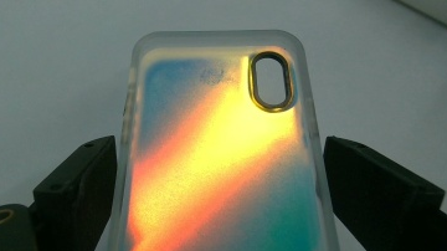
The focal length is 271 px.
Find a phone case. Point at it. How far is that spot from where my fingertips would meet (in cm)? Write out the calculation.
Where the fingertips would meet: pixel (215, 154), depth ≈ 11.2 cm
Phone case: pixel (220, 174), depth ≈ 8.4 cm
Forward = object depth - fingertip depth = 8.4 - 11.2 = -2.8 cm
Right of the fingertips ≈ -0.1 cm
Down from the fingertips ≈ 0.6 cm
Distance = √(forward² + right² + down²) = √((-2.8)² + (-0.1)² + 0.6²) = 2.9 cm
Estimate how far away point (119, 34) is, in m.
0.192
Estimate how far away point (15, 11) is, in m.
0.191
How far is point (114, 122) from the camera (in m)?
0.153
